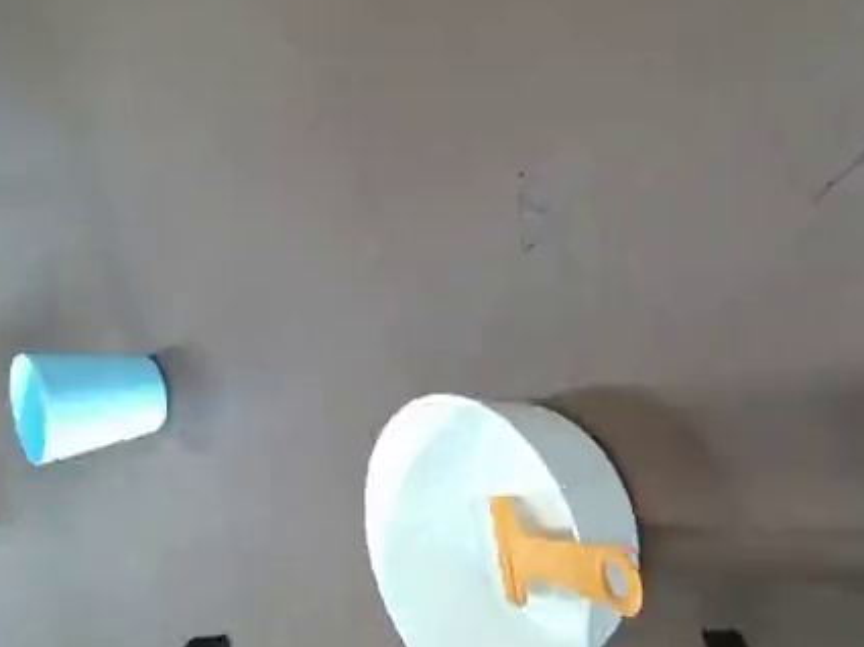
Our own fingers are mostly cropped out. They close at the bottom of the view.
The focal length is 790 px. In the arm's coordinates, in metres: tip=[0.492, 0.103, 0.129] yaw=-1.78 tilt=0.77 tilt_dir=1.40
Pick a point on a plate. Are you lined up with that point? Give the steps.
Plate: at (486, 552)
Spot straight below the gripper: (780, 489)
Error right in the image: about -0.125 m
Error up in the image: about -0.051 m
Image right, in the arm's axes = (cos(yaw), sin(yaw)) = (cos(-1.78), sin(-1.78)) = (-0.208, -0.978)
Image up, in the arm's axes = (-sin(yaw), cos(yaw)) = (0.978, -0.208)
Move = error right * image right + error up * image up = -0.125 * (-0.208, -0.978) + (-0.051) * (0.978, -0.208) = (-0.024, 0.133) m
Target = tip + move = (0.492, 0.103) + (-0.024, 0.133) = (0.468, 0.236) m
Length of the move = sqrt((-0.024)^2 + 0.133^2) = 0.135 m
Lined up (within 0.02 m)? 0.135 >= 0.02, so no
